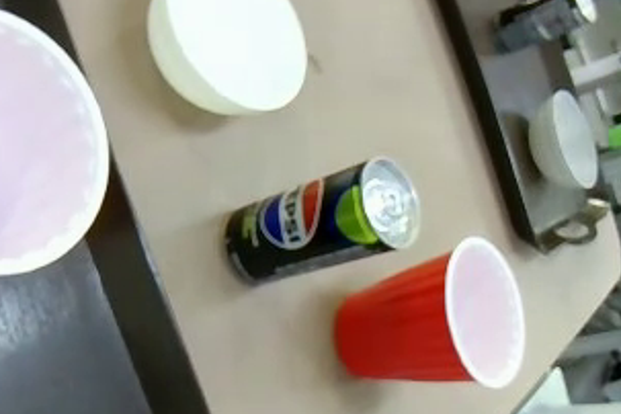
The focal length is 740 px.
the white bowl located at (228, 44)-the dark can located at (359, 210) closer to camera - the dark can
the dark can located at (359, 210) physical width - 5 centimeters
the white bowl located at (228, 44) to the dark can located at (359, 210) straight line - 16 centimeters
